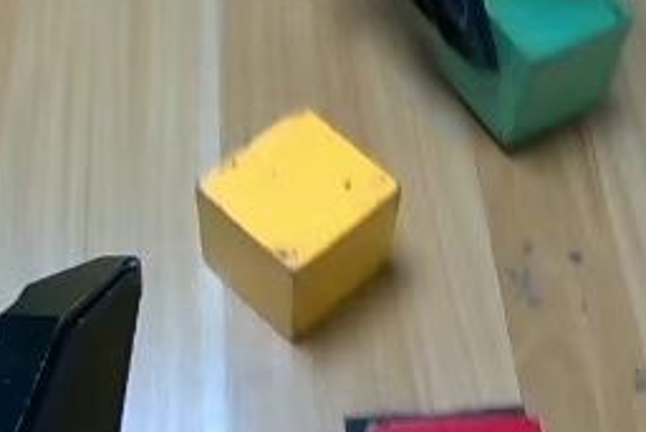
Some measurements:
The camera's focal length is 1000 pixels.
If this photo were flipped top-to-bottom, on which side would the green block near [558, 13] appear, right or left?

right

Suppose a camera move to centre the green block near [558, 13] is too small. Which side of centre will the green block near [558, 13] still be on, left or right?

right

